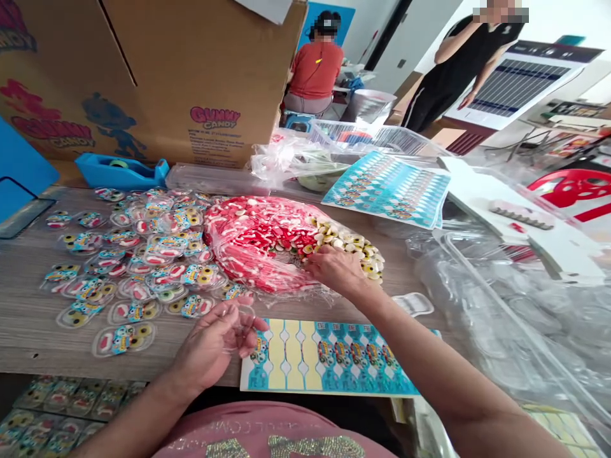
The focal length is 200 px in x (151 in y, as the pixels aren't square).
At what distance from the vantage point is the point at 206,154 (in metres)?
0.493

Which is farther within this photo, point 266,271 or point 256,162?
point 256,162

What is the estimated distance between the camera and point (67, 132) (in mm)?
366

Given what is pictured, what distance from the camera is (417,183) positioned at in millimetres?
601

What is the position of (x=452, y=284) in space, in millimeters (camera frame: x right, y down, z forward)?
(275, 145, 481)

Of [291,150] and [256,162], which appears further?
[291,150]

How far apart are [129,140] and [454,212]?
33.81 inches

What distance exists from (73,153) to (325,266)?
76.3cm

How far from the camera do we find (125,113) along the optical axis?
0.347 metres

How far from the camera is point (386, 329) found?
1.061 ft

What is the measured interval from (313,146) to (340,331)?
2.139ft

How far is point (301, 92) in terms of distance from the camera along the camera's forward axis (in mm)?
1731

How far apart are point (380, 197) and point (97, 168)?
671 mm

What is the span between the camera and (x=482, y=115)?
2.458m

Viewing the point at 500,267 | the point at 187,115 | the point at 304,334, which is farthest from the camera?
the point at 500,267

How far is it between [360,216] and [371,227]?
52 millimetres

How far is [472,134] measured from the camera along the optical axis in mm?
2735

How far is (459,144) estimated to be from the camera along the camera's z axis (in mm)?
2813

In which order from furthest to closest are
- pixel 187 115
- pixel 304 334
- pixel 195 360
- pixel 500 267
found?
1. pixel 500 267
2. pixel 187 115
3. pixel 304 334
4. pixel 195 360

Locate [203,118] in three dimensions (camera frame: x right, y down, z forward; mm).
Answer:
(-216, -317, 393)

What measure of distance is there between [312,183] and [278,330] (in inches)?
19.22

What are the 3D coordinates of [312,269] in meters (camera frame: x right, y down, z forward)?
(0.010, 0.105, 0.407)

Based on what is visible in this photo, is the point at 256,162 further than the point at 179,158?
No
